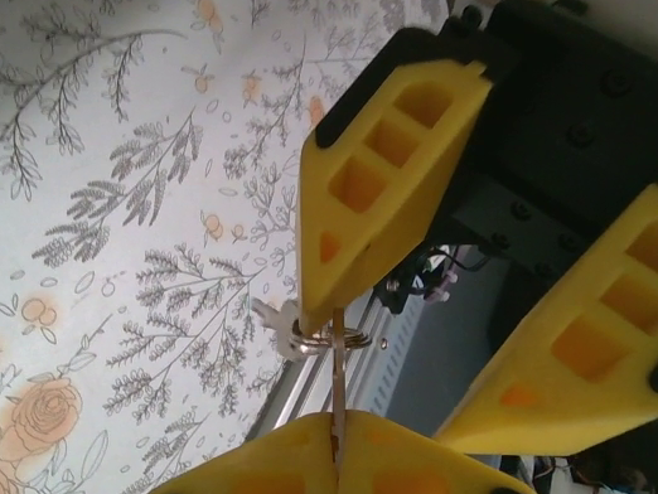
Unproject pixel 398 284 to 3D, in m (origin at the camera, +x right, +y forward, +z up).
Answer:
(0.060, 0.426, -0.032)

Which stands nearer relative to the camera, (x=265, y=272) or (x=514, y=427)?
(x=514, y=427)

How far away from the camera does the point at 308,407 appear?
0.329 meters

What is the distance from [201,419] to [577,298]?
0.219 m

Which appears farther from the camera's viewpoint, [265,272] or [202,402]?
[265,272]

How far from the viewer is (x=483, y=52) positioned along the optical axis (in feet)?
0.372

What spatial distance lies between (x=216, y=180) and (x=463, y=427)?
214 millimetres

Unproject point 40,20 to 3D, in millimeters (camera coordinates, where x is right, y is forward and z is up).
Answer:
(-114, 194, 89)

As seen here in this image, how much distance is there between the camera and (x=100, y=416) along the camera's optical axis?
210 mm

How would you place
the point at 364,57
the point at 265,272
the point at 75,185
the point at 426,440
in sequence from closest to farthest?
the point at 426,440, the point at 75,185, the point at 265,272, the point at 364,57

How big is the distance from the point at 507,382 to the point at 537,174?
7.2 cm

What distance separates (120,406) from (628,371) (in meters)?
0.205

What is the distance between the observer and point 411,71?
0.111m

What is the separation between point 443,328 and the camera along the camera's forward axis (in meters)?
0.543

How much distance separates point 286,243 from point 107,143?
13.2 cm

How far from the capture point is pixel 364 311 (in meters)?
0.401

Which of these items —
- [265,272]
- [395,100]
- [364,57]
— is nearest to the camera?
[395,100]

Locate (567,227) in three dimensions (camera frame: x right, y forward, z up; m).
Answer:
(0.066, 0.136, 0.005)

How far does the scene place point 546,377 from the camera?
3.30 inches

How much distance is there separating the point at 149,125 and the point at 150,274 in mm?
71

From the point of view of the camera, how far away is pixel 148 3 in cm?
23.5

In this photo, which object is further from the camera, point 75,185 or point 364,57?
point 364,57

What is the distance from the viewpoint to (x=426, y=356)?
19.85 inches
